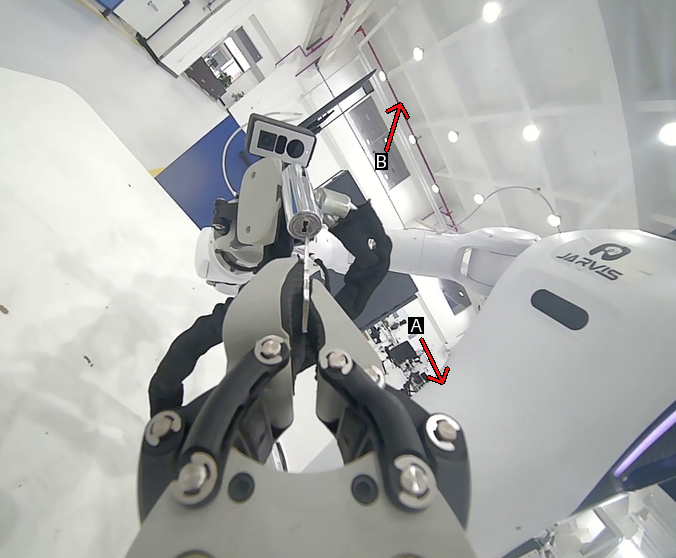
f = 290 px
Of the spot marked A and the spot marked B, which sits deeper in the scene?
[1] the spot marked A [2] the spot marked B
2
